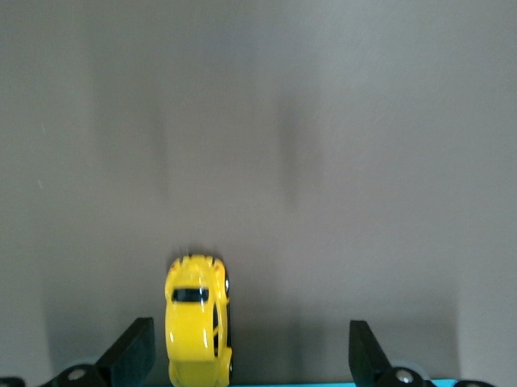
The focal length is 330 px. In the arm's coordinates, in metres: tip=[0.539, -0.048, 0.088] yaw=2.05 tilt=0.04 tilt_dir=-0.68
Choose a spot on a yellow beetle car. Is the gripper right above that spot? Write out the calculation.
Yellow beetle car: pixel (197, 329)
Where the gripper would land: (266, 266)
Offset right in the image ≈ -0.046 m
Offset up in the image ≈ -0.034 m
Image right, in the arm's axes = (cos(yaw), sin(yaw)) = (cos(2.05), sin(2.05)) = (-0.461, 0.887)
Image up, in the arm's axes = (-sin(yaw), cos(yaw)) = (-0.887, -0.461)
Move = offset right × image right + offset up × image up = -0.046 × (-0.461, 0.887) + (-0.034) × (-0.887, -0.461) = (0.051, -0.025) m
Target = tip + move = (0.539, -0.048) + (0.051, -0.025) = (0.590, -0.073) m
Length of the move = √(0.051² + (-0.025)²) = 0.057 m
Lined up (within 0.02 m)? 0.057 ≥ 0.02, so no
